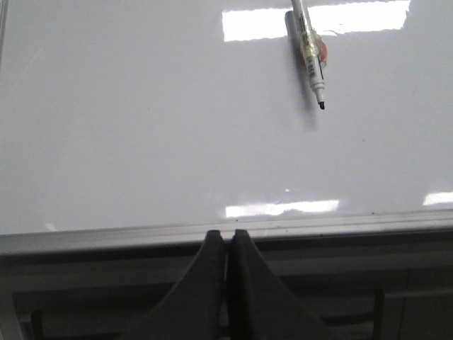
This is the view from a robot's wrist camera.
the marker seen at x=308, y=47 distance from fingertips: 29.5 centimeters
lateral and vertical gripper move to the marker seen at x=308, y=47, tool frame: right by 8.9 centimeters, then up by 4.9 centimeters
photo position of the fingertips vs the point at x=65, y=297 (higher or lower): higher
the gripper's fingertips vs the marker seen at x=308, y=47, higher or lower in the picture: lower
